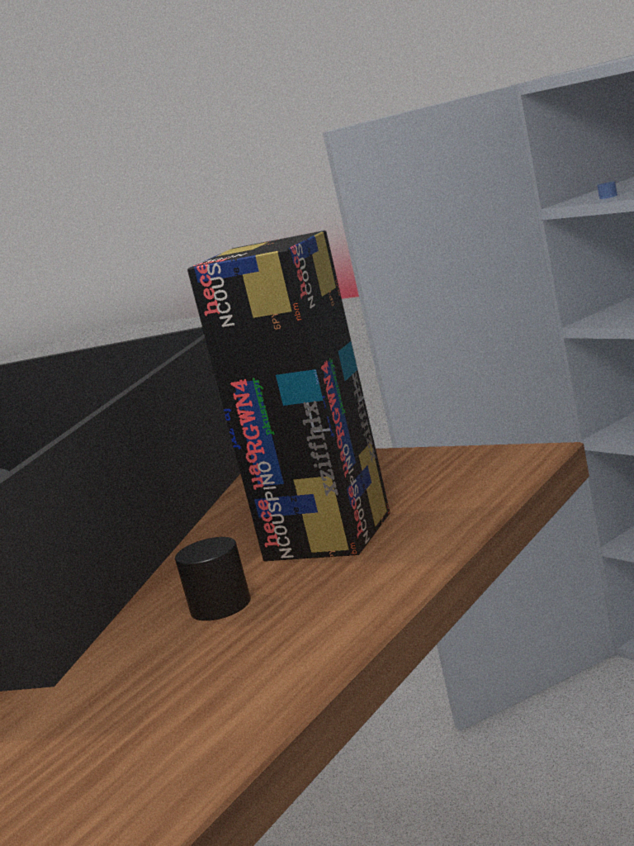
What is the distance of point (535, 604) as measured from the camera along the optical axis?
5.639ft

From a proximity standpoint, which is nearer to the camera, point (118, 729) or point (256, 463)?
point (118, 729)

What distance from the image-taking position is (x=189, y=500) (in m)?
0.844

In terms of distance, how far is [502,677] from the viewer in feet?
5.617

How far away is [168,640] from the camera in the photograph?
0.659 meters

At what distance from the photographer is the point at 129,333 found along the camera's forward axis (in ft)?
21.071

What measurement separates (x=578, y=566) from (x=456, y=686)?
27.0 cm

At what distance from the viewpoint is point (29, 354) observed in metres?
6.517

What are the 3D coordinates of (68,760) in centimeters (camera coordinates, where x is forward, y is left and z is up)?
(55.1, 12.2, -16.5)

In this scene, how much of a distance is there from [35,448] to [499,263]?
801 millimetres

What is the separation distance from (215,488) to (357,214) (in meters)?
0.702

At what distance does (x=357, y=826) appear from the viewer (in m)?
1.530

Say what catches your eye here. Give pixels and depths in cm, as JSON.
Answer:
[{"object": "box", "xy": [292, 396], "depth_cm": 69.6}]

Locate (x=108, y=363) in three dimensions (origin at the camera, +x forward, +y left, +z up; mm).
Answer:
(1004, 186, 54)

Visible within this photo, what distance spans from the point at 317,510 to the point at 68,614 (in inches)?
6.56

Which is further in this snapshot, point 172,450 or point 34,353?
point 34,353

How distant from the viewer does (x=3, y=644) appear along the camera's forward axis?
24.96 inches
